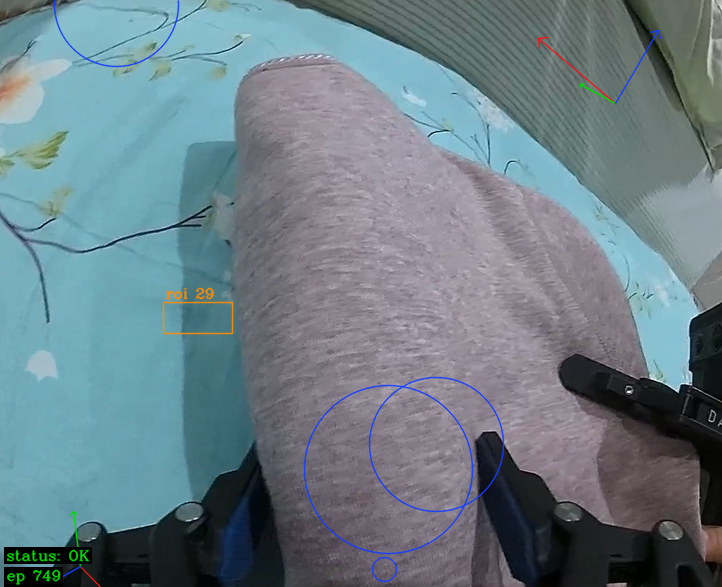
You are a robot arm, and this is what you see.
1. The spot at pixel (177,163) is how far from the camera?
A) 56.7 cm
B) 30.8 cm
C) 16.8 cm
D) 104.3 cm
C)
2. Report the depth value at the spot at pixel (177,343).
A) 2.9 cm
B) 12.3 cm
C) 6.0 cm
B)
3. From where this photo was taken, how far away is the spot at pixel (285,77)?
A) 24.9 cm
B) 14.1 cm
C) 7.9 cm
B)
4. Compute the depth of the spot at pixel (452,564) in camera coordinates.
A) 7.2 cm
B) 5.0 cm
A)
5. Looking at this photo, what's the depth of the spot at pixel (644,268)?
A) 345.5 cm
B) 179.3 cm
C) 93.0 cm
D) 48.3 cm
D)
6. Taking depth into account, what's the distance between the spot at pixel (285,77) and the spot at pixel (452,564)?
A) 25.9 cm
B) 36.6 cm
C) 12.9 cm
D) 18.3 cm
D)
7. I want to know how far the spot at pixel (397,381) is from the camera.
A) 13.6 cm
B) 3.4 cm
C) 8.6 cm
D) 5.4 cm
C)
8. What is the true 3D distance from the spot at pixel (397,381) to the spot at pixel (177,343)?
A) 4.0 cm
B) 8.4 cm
B)
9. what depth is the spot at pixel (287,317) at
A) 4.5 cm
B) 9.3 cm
B)
